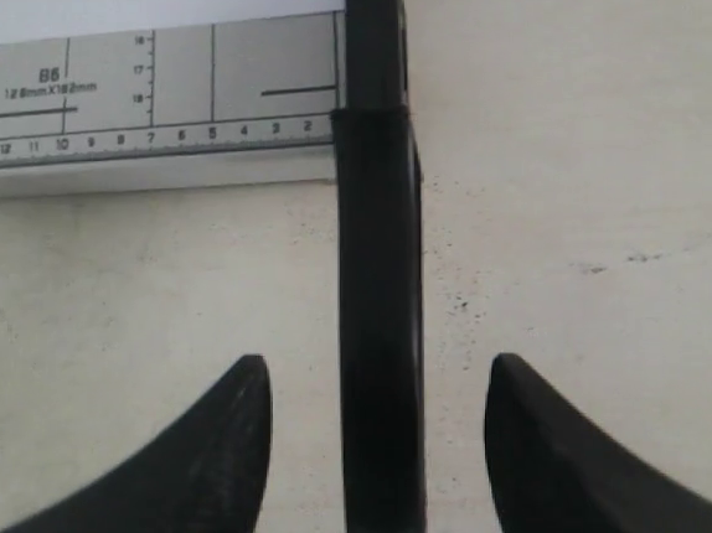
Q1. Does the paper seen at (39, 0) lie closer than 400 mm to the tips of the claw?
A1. yep

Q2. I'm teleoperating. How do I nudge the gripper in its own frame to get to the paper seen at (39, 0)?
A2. left: 114 mm, then up: 73 mm, then forward: 123 mm

